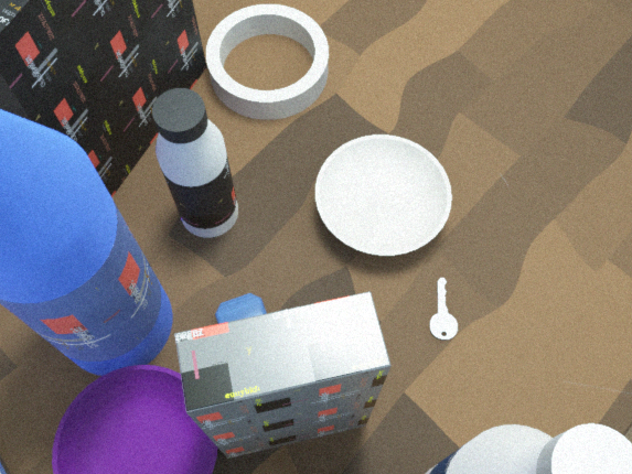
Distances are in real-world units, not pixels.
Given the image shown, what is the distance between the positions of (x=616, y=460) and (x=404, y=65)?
41.2 cm

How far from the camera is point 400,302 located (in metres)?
0.488

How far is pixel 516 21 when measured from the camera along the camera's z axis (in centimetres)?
59.4

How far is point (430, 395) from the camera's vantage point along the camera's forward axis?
0.462m

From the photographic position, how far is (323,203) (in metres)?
0.499

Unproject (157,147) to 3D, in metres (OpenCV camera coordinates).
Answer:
(-0.097, -0.055, 0.427)

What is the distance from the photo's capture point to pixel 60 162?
295 mm

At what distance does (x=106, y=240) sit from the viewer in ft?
1.091

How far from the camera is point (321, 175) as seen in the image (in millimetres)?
502

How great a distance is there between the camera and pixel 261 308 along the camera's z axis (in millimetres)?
475

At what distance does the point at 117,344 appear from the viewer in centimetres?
41.3

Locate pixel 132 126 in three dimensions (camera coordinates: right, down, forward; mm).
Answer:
(-132, -80, 503)

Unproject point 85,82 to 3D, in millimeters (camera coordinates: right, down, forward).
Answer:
(-141, -95, 427)
